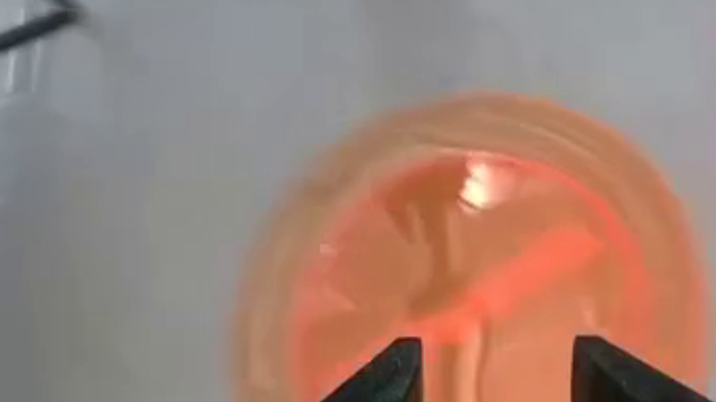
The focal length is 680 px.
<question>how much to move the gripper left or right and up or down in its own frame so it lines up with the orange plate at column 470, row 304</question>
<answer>Move 0.1 centimeters to the left and 3.8 centimeters down.</answer>
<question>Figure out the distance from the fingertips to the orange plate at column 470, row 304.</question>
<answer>I estimate 12.1 centimeters.</answer>
